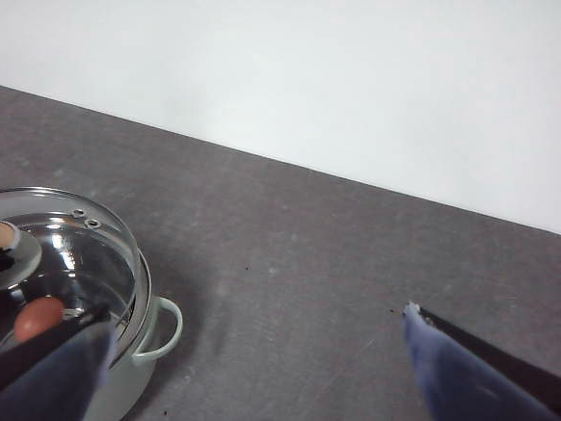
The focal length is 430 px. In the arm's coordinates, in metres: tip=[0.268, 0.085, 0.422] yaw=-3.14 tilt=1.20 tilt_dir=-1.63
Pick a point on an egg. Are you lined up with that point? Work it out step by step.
Egg: pixel (37, 319)
Spot straight below the gripper: below the picture
Error right in the picture ≈ -0.171 m
Error up in the picture ≈ 0.168 m
Picture right, in the arm's axes = (cos(yaw), sin(yaw)) = (cos(-3.14), sin(-3.14)) = (-1.000, -0.002)
Picture up, in the arm's axes = (-sin(yaw), cos(yaw)) = (0.002, -1.000)
Move = error right × picture right + error up × picture up = -0.171 × (-1.000, -0.002) + 0.168 × (0.002, -1.000) = (0.171, -0.168) m
Target = tip + move = (0.268, 0.085) + (0.171, -0.168) = (0.439, -0.083) m
Length of the move = √(0.171² + (-0.168)²) = 0.240 m
Lined up (within 0.02 m)? 0.240 ≥ 0.02, so no
